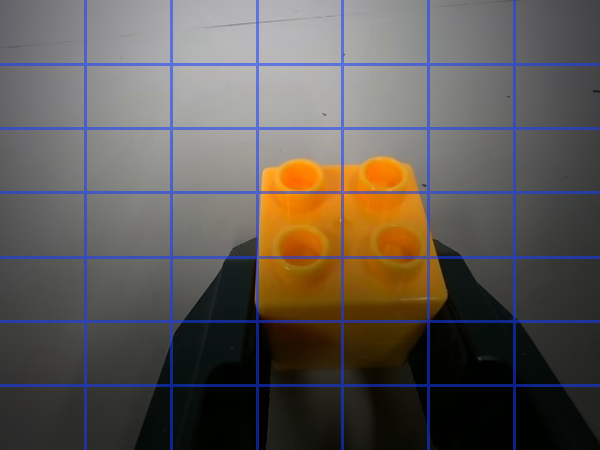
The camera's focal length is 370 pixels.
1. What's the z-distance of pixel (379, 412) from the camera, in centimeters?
About 8.0 centimeters.
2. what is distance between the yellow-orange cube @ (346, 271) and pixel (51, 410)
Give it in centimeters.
About 7.7 centimeters.
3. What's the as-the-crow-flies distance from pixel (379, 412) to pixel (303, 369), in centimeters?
About 1.9 centimeters.
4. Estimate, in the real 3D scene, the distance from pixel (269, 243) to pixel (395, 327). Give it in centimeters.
About 2.8 centimeters.
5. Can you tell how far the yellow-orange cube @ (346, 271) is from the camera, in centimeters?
About 6.5 centimeters.
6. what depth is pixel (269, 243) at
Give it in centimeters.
About 7.0 centimeters.
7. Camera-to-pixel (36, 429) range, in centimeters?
About 8.3 centimeters.
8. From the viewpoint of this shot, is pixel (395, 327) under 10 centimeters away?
Yes.
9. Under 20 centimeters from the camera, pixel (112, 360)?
Yes.
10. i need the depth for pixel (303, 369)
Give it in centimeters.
About 8.3 centimeters.
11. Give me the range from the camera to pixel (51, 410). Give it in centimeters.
About 8.5 centimeters.
